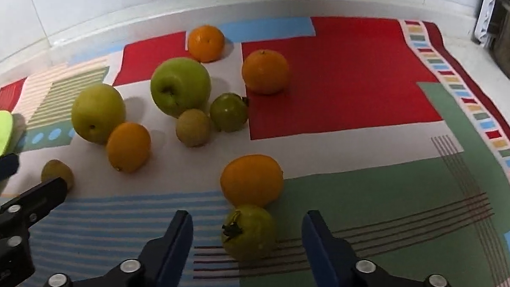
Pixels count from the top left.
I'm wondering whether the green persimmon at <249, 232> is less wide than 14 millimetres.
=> no
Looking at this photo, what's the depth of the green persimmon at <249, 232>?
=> around 118 millimetres
